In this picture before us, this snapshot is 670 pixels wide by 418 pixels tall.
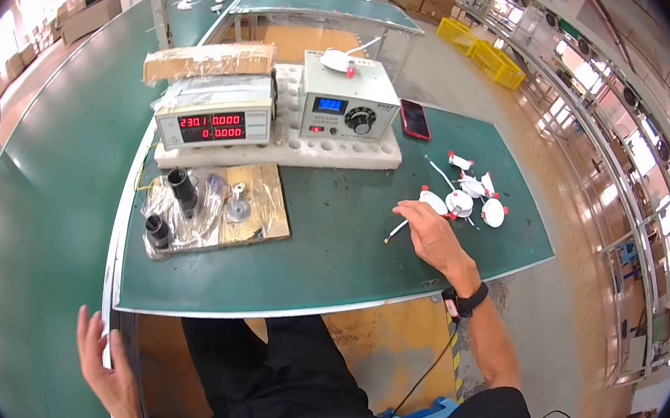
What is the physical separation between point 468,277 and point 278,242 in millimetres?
341

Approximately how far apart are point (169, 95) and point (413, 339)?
1.374 meters

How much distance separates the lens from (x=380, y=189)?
0.547 metres

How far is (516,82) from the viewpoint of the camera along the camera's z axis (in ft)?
10.181

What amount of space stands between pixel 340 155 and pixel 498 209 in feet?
1.421

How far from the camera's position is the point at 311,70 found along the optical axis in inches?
17.76

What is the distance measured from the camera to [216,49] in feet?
1.324

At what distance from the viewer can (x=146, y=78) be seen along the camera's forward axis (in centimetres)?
38.1

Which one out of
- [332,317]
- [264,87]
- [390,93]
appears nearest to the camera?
[264,87]

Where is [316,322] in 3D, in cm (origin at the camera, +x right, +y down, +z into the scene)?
(-4.1, 25.8, 52.7)

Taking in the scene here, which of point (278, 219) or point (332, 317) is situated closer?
point (278, 219)

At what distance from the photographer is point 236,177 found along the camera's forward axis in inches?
18.41

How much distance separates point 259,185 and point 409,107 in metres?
0.530

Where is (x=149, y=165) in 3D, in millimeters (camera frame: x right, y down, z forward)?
(-422, -104, 453)

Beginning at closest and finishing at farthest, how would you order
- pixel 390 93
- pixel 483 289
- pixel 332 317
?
pixel 483 289 → pixel 390 93 → pixel 332 317

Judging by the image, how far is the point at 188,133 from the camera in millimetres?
439

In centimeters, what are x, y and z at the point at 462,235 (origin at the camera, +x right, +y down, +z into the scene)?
(29.2, 5.9, 52.2)

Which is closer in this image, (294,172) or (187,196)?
(187,196)

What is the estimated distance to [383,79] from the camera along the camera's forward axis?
0.486 m

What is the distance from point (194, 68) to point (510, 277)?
2.065 metres

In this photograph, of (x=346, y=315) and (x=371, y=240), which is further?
(x=346, y=315)

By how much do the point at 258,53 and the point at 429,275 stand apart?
572 millimetres

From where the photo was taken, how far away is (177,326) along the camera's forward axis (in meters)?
0.463
